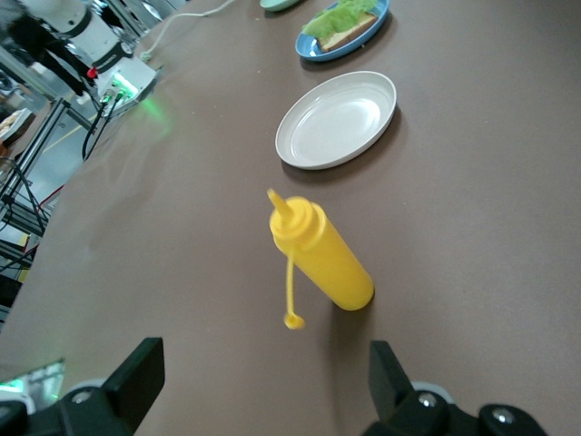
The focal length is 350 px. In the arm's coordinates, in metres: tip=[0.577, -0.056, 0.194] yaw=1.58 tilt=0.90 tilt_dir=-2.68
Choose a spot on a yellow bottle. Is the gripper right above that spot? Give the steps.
Yellow bottle: at (305, 235)
Where the gripper would land: (390, 413)
Error right in the image ≈ -0.006 m
Error up in the image ≈ 0.101 m
Image right, in the arm's axes = (cos(yaw), sin(yaw)) = (cos(1.58), sin(1.58)) = (-0.009, 1.000)
Image up, in the arm's axes = (-sin(yaw), cos(yaw)) = (-1.000, -0.009)
Move = error right × image right + error up × image up = -0.006 × (-0.009, 1.000) + 0.101 × (-1.000, -0.009) = (-0.101, -0.007) m
Target = tip + move = (0.577, -0.056) + (-0.101, -0.007) = (0.476, -0.063) m
Length of the move = √((-0.101)² + (-0.007)²) = 0.101 m
Lined up (within 0.02 m)? 0.101 ≥ 0.02, so no
